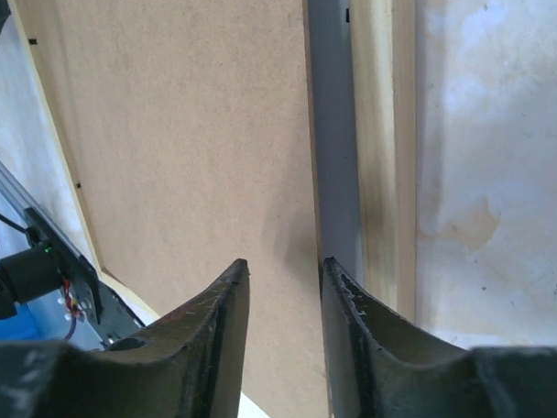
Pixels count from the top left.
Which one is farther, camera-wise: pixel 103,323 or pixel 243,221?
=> pixel 103,323
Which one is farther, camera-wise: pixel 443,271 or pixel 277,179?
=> pixel 277,179
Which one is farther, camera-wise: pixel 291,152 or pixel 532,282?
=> pixel 291,152
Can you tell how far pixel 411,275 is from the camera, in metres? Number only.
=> 0.154
